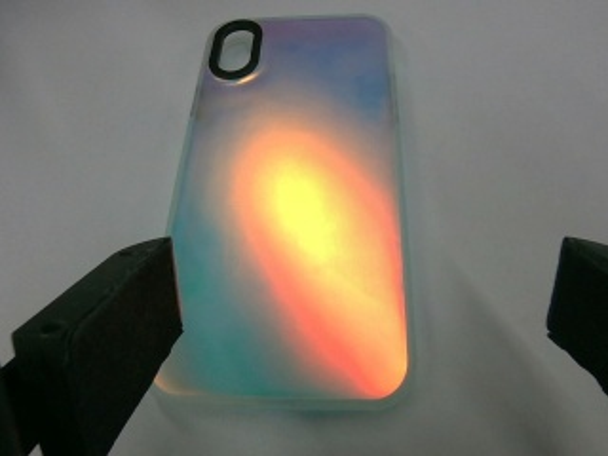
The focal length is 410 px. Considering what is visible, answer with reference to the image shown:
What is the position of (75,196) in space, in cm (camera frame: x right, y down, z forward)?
(-8.1, -1.1, 15.0)

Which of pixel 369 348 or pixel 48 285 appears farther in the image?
pixel 48 285

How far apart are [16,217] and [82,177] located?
0.025 meters

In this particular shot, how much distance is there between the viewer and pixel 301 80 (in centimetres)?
16.0

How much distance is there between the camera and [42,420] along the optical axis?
60 millimetres

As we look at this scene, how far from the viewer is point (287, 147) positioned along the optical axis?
0.147 m

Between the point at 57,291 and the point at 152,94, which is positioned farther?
the point at 152,94

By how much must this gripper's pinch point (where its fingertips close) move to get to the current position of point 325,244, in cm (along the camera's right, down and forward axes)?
(-0.8, -0.1, 1.8)

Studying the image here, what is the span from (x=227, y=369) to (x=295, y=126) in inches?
3.38

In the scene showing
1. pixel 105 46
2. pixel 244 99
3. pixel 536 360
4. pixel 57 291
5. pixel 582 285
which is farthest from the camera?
pixel 105 46

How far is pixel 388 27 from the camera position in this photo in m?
0.168

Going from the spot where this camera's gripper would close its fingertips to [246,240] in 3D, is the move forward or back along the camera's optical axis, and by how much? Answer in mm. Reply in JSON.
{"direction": "forward", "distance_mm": 21}

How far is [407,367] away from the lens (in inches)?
4.49

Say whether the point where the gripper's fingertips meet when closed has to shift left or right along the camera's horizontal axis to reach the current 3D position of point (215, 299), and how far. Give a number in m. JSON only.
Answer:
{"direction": "left", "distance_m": 0.041}

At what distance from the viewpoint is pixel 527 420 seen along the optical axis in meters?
0.106

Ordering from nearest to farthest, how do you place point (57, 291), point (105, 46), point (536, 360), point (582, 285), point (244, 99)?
point (582, 285)
point (536, 360)
point (57, 291)
point (244, 99)
point (105, 46)

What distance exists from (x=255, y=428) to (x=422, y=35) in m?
0.160

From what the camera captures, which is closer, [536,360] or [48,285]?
[536,360]

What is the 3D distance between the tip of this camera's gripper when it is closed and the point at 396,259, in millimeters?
20

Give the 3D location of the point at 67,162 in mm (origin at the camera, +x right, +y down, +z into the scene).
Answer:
(-87, -24, 156)

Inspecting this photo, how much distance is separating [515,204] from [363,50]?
0.085m

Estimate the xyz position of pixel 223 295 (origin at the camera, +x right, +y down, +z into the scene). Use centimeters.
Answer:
(-2.4, 2.0, 12.5)

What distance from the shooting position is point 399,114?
15.3 centimetres

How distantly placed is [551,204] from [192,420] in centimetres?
12.9

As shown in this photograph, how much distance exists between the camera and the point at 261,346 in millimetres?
118

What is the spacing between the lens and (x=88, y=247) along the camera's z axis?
5.53 inches

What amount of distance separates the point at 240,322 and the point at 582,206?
11.6 centimetres
